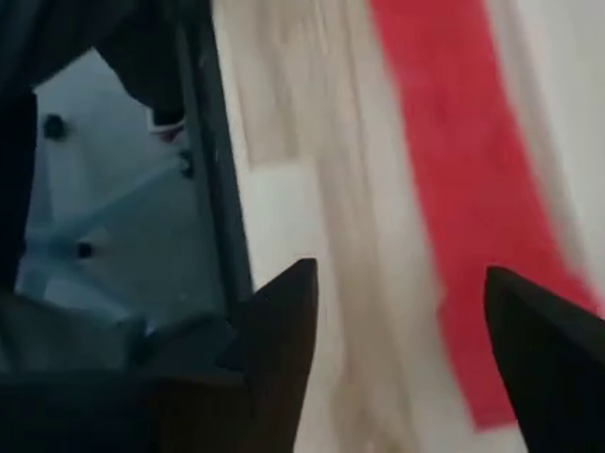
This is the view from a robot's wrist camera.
Need the left-right offset of the strip near x=458, y=159 wrt the fingertips. Give it in cm. Use signs: + is left. -3.1
Based on the wrist camera, what up or down move of the end effector aligns it with the strip near x=458, y=159? Give it in cm. Use signs: + is down. -0.4
Along the approach direction, how far must the gripper still advance to reach the strip near x=458, y=159? Give it in cm. 9.6
